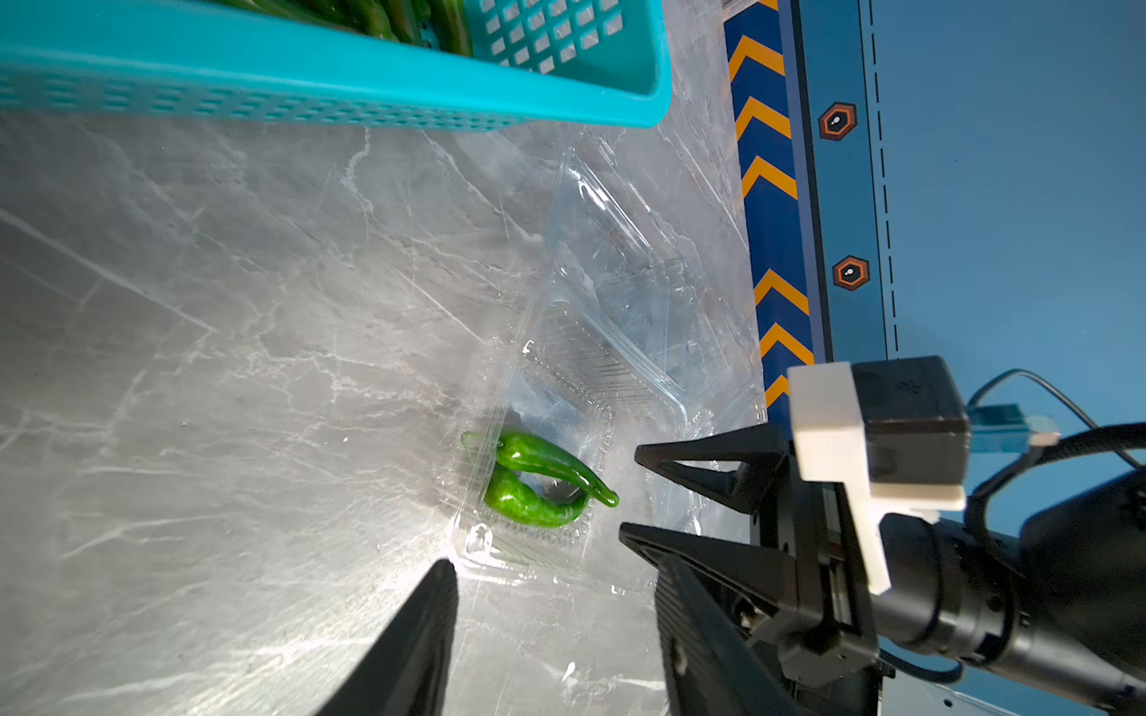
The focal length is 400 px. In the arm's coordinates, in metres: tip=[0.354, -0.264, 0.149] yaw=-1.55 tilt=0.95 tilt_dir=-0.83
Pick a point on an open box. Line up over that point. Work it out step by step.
Open box: pixel (621, 348)
Where the gripper would land: (355, 489)
Gap right in the image ≈ 0.208 m
Gap up in the image ≈ 0.077 m
Image right, in the arm's axes = (cos(yaw), sin(yaw)) = (cos(-1.55), sin(-1.55)) = (0.021, -1.000)
Image up, in the arm's axes = (-sin(yaw), cos(yaw)) = (1.000, 0.021)
Move = gap right × image right + gap up × image up = 0.208 × (0.021, -1.000) + 0.077 × (1.000, 0.021) = (0.081, -0.206) m
Target = tip + move = (0.354, -0.264) + (0.081, -0.206) = (0.435, -0.470) m
Distance to move = √(0.081² + (-0.206)²) = 0.221 m
Already lined up (within 0.02 m)? 0.221 ≥ 0.02, so no
